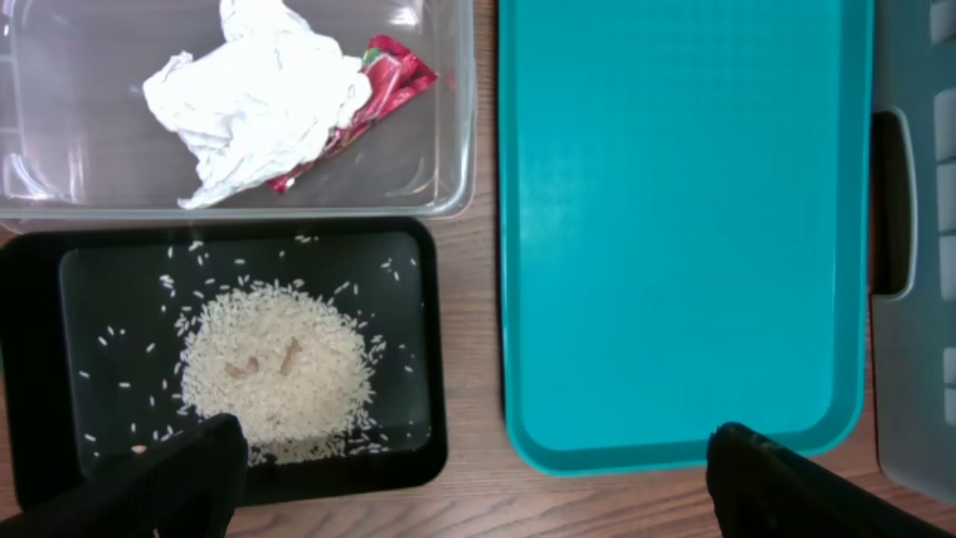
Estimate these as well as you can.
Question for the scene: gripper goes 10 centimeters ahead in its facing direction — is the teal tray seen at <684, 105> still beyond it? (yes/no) yes
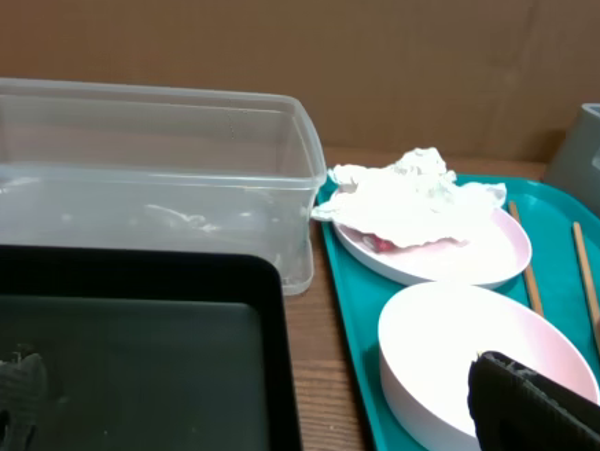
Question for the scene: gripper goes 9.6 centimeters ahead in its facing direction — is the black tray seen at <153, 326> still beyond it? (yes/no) yes
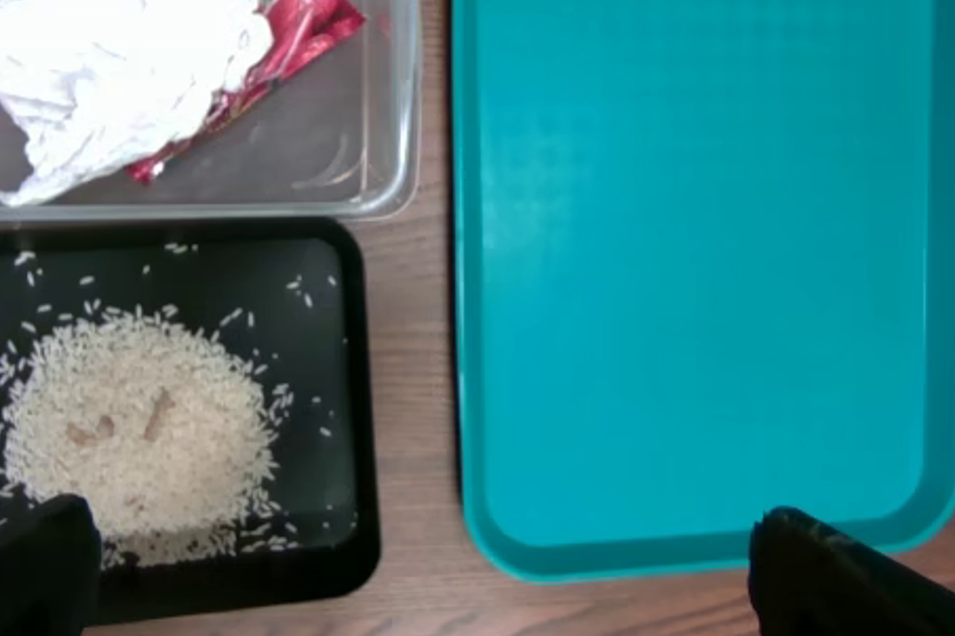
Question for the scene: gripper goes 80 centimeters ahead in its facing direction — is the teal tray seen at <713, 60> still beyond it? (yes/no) no
